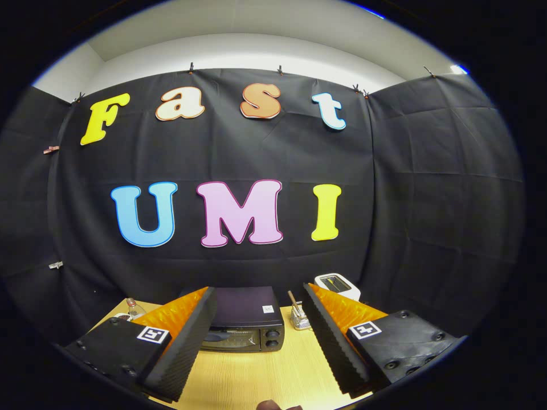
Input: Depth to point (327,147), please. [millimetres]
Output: 797 mm
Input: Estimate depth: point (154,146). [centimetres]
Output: 60.3 cm
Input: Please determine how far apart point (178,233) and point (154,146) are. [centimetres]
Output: 43.0 cm
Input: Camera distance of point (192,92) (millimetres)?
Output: 622 mm
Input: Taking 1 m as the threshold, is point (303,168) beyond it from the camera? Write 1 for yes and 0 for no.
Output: 0
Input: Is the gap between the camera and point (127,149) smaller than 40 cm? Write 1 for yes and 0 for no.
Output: 0
